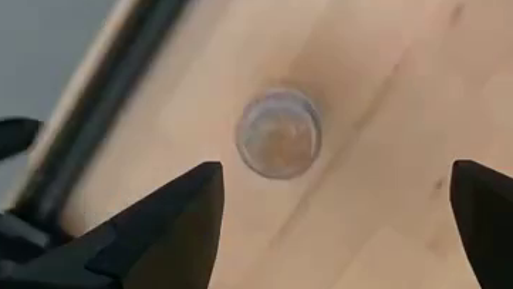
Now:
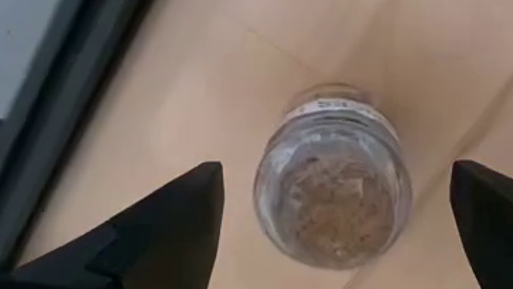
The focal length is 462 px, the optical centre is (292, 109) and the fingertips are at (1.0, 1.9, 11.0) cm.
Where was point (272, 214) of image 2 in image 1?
[246, 146]
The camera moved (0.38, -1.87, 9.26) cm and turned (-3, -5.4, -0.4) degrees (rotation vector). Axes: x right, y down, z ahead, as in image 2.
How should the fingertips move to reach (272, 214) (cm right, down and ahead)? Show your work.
In image 1: (246, 146)
Lens distortion: small
With the camera's turn undone = (246, 146) rotated by (3, 5.4, 0.4) degrees = (290, 121)
Shift in y = 121 - 214 = -93 px
Pixels from centre = 121 - 109 = 12 px
Depth = (focal length * move down - pixels from centre * move ahead) / shift = (462 * (-1.87) - 12 * 9.26) / (-93) = (-863.94 - 111.12) / (-93) = -975.06 / (-93) = 10.5 cm
Right of the camera = (x - centre x) * depth / focal length = (272 - 292) * 10.5 / 462 = -0.5 cm
Down from the camera = (y - centre y) * depth / focal length = (214 - 109) * 10.5 / 462 = 2.4 cm
From the fingertips = (right, down, depth) - fingertips = (-0.5, 2.4, 10.5) - (1.0, 1.9, 11.0) = (-1.5, 0.5, -0.5) cm
Between the fingers? yes
